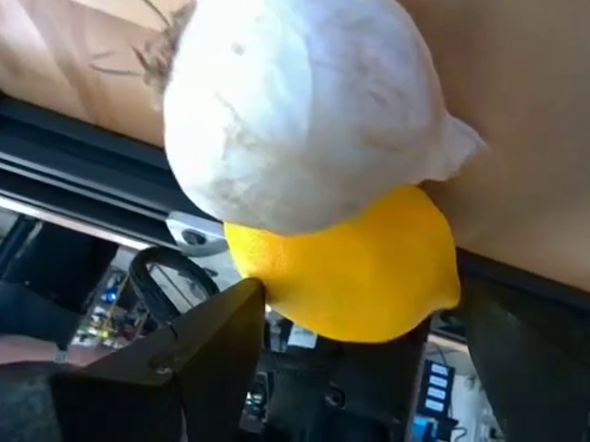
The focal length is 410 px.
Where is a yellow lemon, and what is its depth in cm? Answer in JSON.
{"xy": [353, 274], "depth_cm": 9.2}
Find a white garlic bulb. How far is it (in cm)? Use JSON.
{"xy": [303, 105], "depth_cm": 4.8}
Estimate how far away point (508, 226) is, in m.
0.136
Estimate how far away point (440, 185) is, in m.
0.124
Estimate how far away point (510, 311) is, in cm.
8.1
